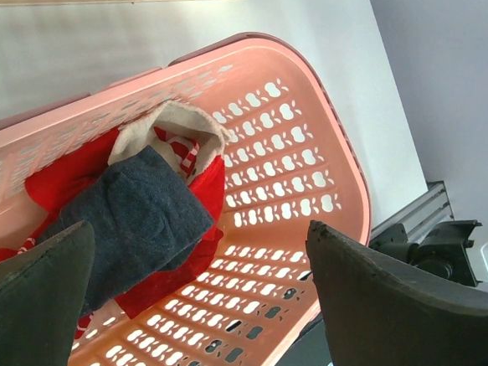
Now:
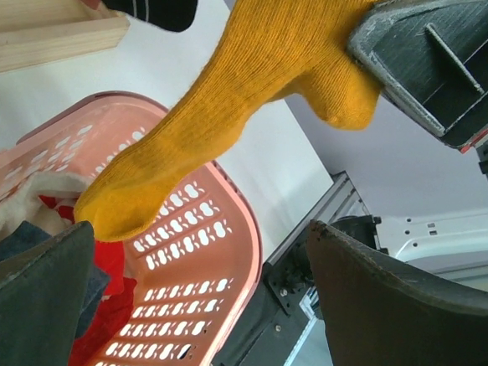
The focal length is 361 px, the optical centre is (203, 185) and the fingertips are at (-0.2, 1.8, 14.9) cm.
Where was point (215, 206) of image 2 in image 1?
[330, 178]
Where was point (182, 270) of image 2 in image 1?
[270, 234]
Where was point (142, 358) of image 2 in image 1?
[223, 307]
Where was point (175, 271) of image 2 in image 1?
[262, 234]
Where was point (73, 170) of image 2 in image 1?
[200, 107]
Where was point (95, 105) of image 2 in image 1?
[244, 45]
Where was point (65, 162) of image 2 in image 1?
[190, 99]
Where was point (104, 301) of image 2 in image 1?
[199, 243]
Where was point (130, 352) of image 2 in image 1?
[208, 298]
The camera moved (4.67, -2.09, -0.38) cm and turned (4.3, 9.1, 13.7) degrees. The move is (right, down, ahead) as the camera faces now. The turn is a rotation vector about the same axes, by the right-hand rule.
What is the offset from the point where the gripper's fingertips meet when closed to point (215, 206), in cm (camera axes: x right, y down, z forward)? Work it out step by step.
Match in image 1: (330, 178)
Lens distortion: small
Corrected for the turn = (330, 178) rotated by (-4.3, -9.1, -13.7) degrees = (267, 183)
Disparity in x = 267 - 215 = 52 px
Pixels from centre = 267 - 203 = 64 px
Depth = (focal length * move right - pixels from centre * move ahead) / disparity = (361 * 4.67 - 64 * (-0.38)) / 52 = (1685.87 - (-24.32)) / 52 = 1710.19 / 52 = 32.9 cm
Right of the camera = (x - centre x) * depth / focal length = (215 - 203) * 32.9 / 361 = 1.1 cm
Down from the camera = (y - centre y) * depth / focal length = (206 - 185) * 32.9 / 361 = 1.9 cm
Offset = (right, down, depth) - fingertips = (1.1, 1.9, 32.9) - (-0.2, 1.8, 14.9) = (1.3, 0.1, 18.0) cm
Between the fingers? no
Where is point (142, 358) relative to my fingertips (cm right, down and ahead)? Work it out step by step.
Match in image 1: (223, 307)
Lens distortion: small
Corrected for the turn = (223, 307) rotated by (-4.3, -9.1, -13.7) degrees = (198, 336)
Disparity in x = 198 - 142 = 56 px
Pixels from centre = 198 - 203 = -5 px
Depth = (focal length * move right - pixels from centre * move ahead) / disparity = (361 * 4.67 - (-5) * (-0.38)) / 56 = (1685.87 - 1.9) / 56 = 1683.97 / 56 = 30.1 cm
Right of the camera = (x - centre x) * depth / focal length = (142 - 203) * 30.1 / 361 = -5.1 cm
Down from the camera = (y - centre y) * depth / focal length = (358 - 185) * 30.1 / 361 = 14.4 cm
Offset = (right, down, depth) - fingertips = (-5.1, 14.4, 30.1) - (-0.2, 1.8, 14.9) = (-4.9, 12.6, 15.2) cm
Between the fingers? no
